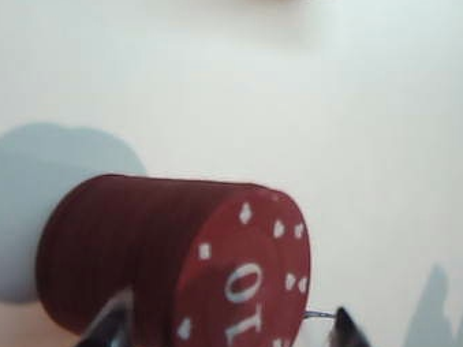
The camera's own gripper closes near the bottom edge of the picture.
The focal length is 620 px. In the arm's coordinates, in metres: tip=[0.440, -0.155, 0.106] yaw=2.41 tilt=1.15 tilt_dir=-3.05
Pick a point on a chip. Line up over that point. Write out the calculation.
Chip: pixel (239, 291)
Going straight down, the gripper lands at: (169, 323)
Error right in the picture ≈ 0.018 m
Error up in the picture ≈ 0.004 m
Picture right, in the arm's axes = (cos(yaw), sin(yaw)) = (cos(2.41), sin(2.41)) = (-0.744, 0.668)
Picture up, in the arm's axes = (-sin(yaw), cos(yaw)) = (-0.668, -0.744)
Move = error right × picture right + error up × picture up = 0.018 × (-0.744, 0.668) + 0.004 × (-0.668, -0.744) = (-0.016, 0.009) m
Target = tip + move = (0.440, -0.155) + (-0.016, 0.009) = (0.424, -0.146) m
Distance to move = √((-0.016)² + 0.009²) = 0.018 m
Lined up to begin with (within 0.02 m)? 0.018 < 0.02, so yes
